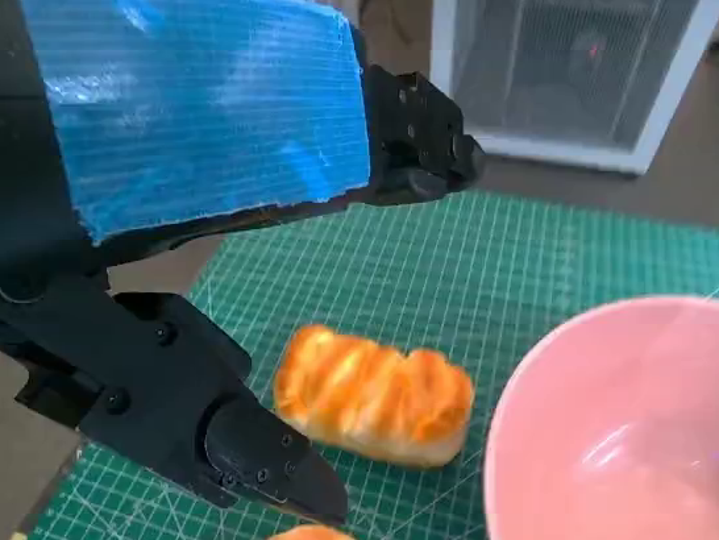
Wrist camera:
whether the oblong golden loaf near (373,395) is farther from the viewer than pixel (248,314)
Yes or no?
No

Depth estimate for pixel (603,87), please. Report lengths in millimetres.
1270 mm, roughly.

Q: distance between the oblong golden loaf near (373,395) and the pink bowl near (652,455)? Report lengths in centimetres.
approx 15.2 cm

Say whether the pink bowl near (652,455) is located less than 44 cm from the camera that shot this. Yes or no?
Yes

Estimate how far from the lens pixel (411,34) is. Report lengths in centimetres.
Depth: 182.0 cm.

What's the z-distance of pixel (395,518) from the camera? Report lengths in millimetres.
Looks like 267 mm.

